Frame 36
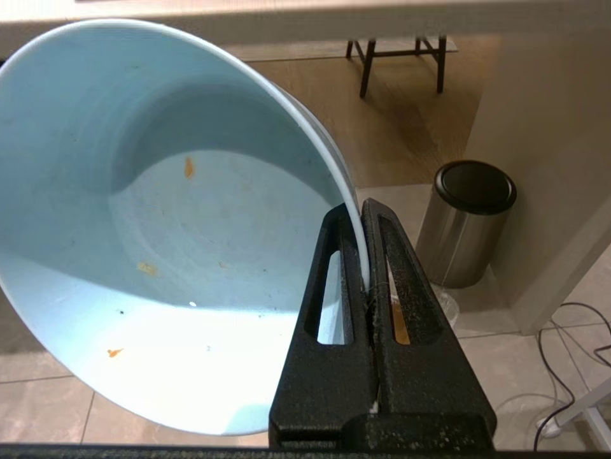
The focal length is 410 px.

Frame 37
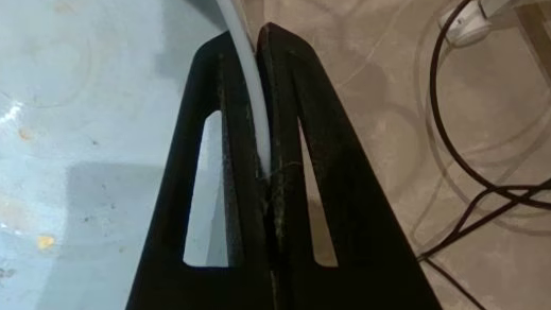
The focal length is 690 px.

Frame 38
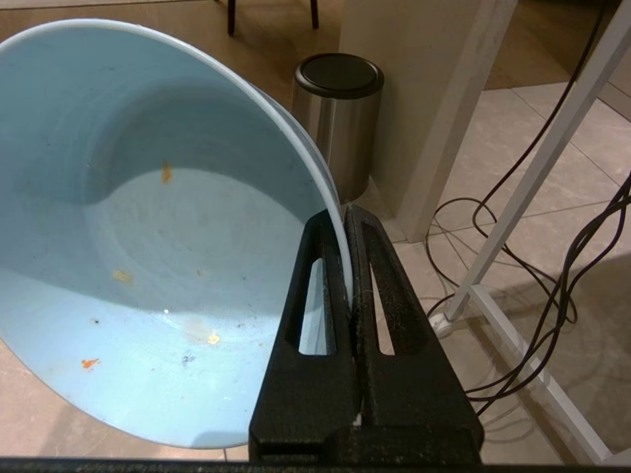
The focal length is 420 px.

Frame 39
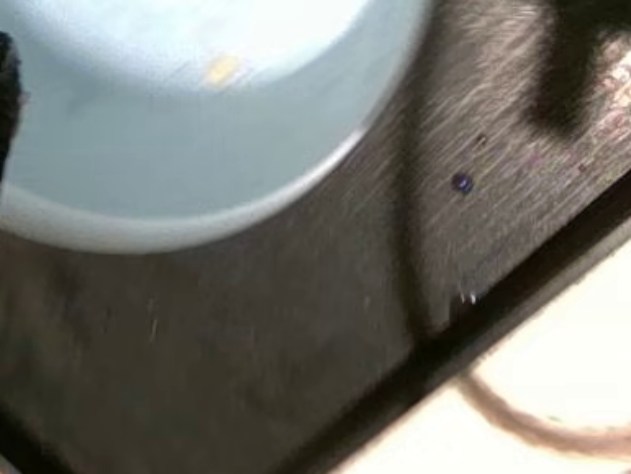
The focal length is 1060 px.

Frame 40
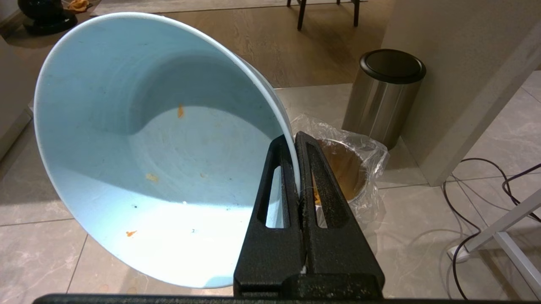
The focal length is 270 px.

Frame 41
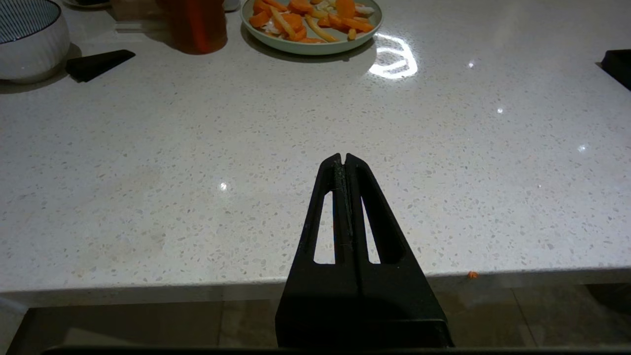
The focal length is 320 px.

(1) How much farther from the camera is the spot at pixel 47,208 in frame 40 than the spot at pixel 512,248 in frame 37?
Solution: 137 mm
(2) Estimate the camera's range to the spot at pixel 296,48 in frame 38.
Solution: about 1788 mm
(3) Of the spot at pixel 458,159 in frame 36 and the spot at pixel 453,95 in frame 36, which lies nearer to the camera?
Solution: the spot at pixel 458,159 in frame 36
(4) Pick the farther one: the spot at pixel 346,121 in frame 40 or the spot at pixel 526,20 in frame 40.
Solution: the spot at pixel 346,121 in frame 40
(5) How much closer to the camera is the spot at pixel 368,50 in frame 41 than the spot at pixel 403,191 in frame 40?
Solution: 482 mm
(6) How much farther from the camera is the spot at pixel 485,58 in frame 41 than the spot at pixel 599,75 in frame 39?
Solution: 219 mm
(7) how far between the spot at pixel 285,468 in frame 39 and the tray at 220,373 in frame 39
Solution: about 30 mm
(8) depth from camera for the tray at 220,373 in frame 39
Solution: about 267 mm
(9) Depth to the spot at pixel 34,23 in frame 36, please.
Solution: about 429 mm
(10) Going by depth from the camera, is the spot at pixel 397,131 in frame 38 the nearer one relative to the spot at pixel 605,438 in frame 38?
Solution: nope
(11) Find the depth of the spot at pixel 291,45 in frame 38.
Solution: about 1796 mm
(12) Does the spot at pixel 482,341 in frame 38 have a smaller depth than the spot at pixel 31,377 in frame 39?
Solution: nope
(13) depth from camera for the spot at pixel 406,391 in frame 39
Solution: about 253 mm
